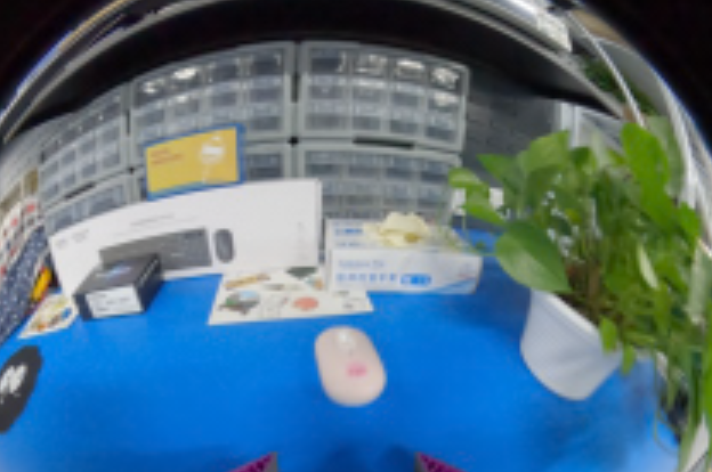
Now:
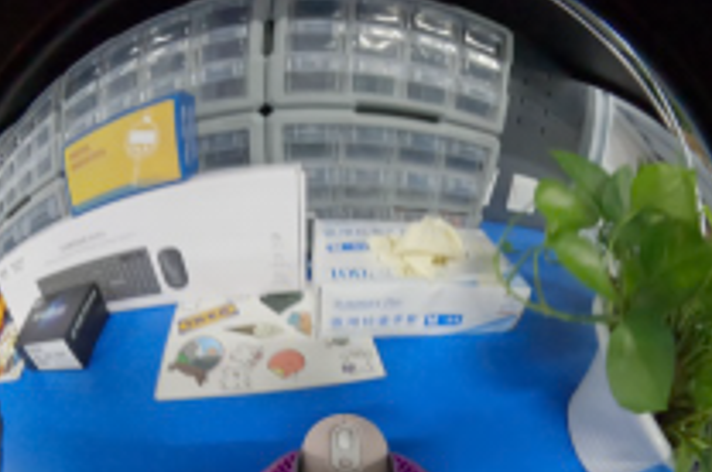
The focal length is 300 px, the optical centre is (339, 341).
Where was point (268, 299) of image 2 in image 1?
[292, 271]
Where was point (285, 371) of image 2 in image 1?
[304, 308]
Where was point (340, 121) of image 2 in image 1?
[344, 149]
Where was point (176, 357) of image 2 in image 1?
[224, 301]
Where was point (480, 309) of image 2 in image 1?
[443, 272]
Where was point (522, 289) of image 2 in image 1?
[473, 256]
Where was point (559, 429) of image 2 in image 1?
[513, 353]
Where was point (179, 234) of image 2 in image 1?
[232, 220]
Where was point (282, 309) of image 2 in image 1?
[302, 277]
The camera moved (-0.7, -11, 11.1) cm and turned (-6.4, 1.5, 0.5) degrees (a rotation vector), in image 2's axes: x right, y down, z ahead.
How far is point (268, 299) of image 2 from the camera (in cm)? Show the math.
Match in image 1: (292, 271)
Lens distortion: small
Without the rotation = (292, 271) rotated by (6.4, -1.5, -0.5) degrees = (281, 235)
Parallax in y = 235 - 299 = -64 px
Pixels from centre = 235 - 341 = -106 px
Depth = (focal length * move down - pixels from centre * move ahead) / parallax = (300 * (-11) - (-106) * 11.1) / (-64) = (-3300 - (-1176.6)) / (-64) = -2123.4 / (-64) = 33.2 cm
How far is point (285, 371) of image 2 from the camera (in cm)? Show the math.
Match in image 1: (304, 308)
Lens distortion: small
Without the rotation = (304, 308) rotated by (6.4, -1.5, -0.5) degrees = (295, 274)
Parallax in y = 274 - 371 = -97 px
Pixels from centre = 274 - 341 = -67 px
Depth = (focal length * move down - pixels from centre * move ahead) / parallax = (300 * (-11) - (-67) * 11.1) / (-97) = (-3300 - (-743.7)) / (-97) = -2556.3 / (-97) = 26.4 cm
